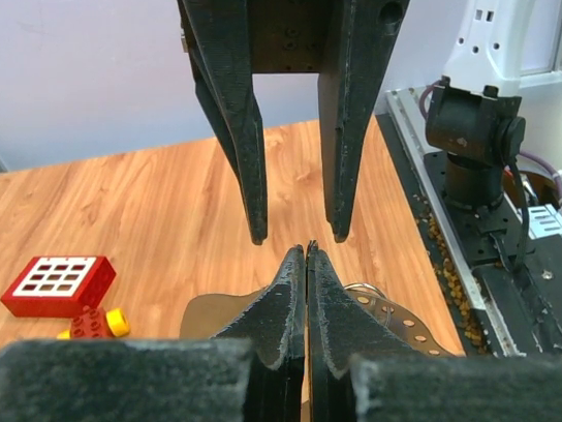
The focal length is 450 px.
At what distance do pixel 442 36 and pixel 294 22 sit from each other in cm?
63.4

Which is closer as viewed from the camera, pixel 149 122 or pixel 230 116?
pixel 230 116

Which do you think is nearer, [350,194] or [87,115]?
[350,194]

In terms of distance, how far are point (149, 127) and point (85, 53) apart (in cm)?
15.2

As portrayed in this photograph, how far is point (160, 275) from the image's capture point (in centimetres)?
52.2

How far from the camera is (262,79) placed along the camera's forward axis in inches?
29.11

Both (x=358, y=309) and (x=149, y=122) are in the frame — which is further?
(x=149, y=122)

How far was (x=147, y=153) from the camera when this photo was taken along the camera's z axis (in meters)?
0.748

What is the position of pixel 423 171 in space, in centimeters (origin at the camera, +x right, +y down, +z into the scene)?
(18.6, -5.2, 57.2)

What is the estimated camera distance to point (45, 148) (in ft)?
2.726

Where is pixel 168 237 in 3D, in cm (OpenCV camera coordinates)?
(-13.9, 3.3, 57.2)

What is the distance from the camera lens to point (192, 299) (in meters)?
0.483

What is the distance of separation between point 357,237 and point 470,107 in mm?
185

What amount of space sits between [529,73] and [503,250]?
0.434 m

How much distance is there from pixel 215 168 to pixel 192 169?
0.123 ft

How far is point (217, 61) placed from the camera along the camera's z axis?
0.447 ft

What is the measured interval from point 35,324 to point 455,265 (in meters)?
0.454

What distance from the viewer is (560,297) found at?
391 millimetres

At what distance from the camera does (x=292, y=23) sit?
0.164 metres

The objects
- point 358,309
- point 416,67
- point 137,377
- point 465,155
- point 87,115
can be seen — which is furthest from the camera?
point 87,115

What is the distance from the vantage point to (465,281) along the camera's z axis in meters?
0.433

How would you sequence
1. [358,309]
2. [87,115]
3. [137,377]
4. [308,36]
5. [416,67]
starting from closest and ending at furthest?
[137,377] → [358,309] → [308,36] → [416,67] → [87,115]

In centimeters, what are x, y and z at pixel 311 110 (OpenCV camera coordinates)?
(5.4, -17.6, 77.5)
